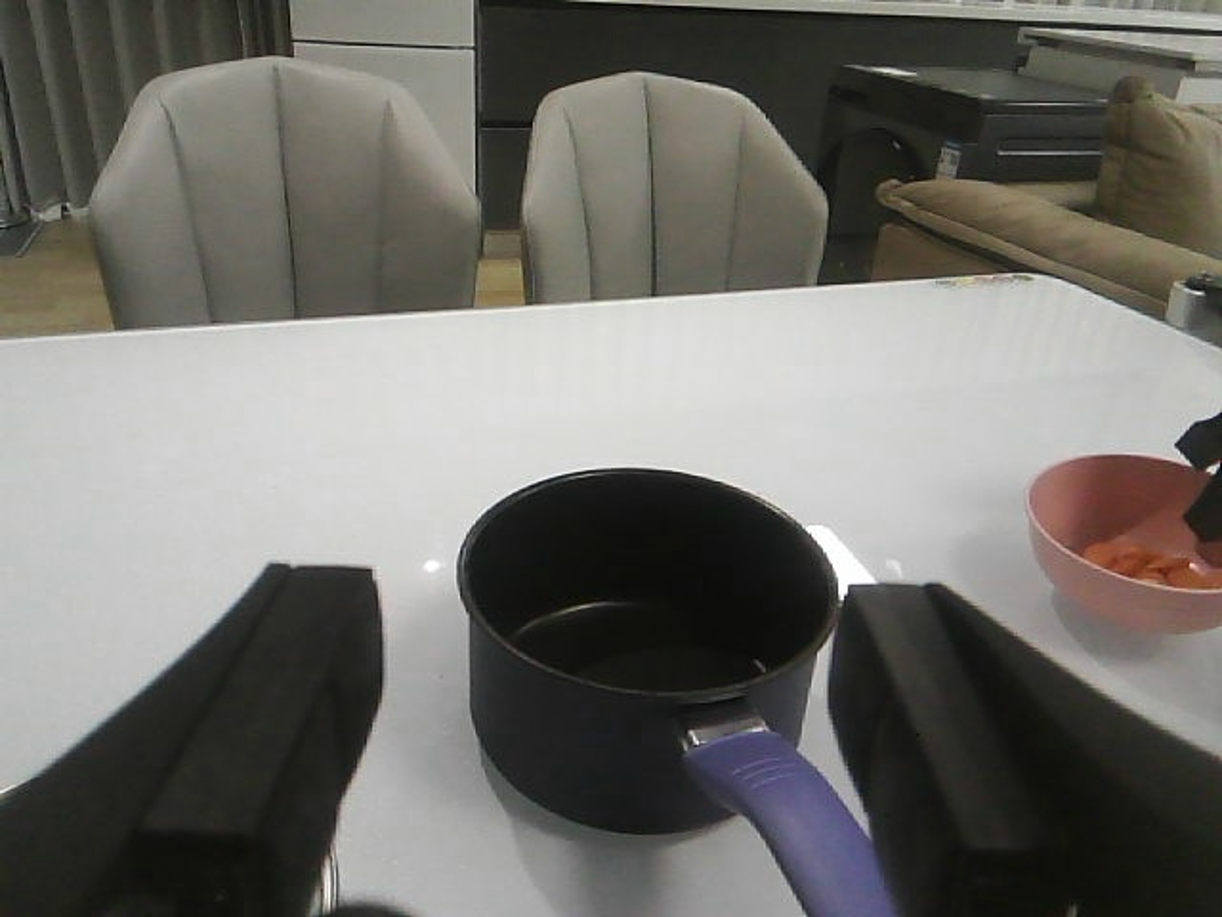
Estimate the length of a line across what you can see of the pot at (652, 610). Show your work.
Actual size ≈ 14.7 cm
Opposite edges: (480, 739), (810, 680)
Apparent size = √((810 − 480)² + (739 − 680)²) = 335 px
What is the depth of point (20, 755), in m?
0.42
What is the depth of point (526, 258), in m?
1.28
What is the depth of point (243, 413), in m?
0.71
